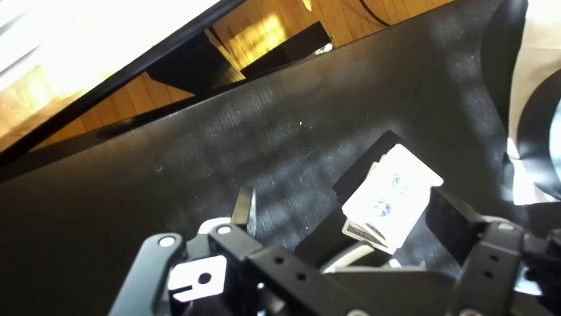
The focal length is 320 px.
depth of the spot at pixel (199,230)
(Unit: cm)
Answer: I'd estimate 36.9 centimetres.
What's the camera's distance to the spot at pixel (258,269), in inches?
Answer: 3.5 inches from the camera.
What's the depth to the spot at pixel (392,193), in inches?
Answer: 14.0 inches, roughly.
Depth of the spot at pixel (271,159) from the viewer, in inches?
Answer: Roughly 14.3 inches.
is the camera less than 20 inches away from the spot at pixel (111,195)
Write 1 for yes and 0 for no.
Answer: 1
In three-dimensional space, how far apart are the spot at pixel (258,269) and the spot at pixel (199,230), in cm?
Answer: About 29.9 centimetres.
